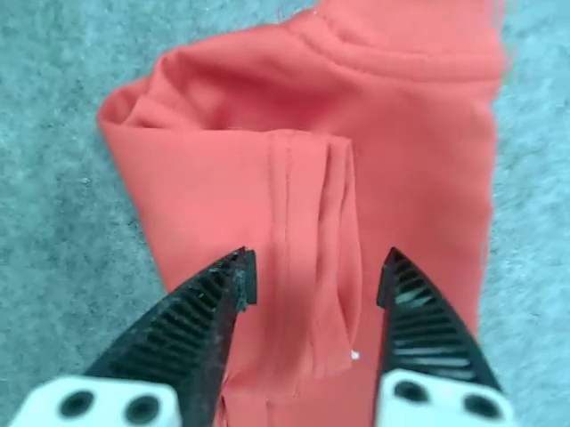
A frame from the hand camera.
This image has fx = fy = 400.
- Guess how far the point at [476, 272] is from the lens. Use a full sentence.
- The point at [476, 272] lies at roughly 166 mm from the camera.
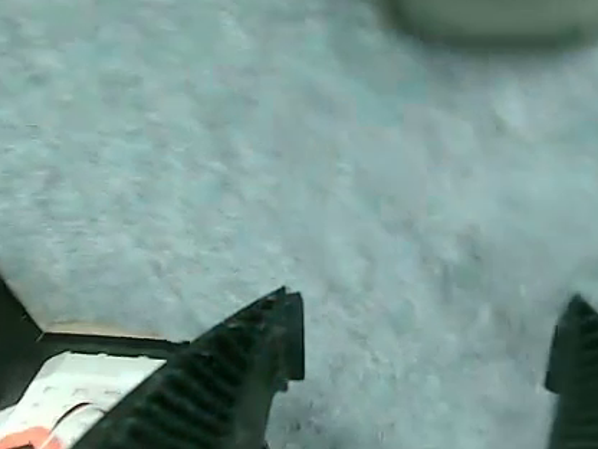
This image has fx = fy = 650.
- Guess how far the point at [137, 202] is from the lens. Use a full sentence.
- The point at [137, 202] lies at roughly 233 mm from the camera.
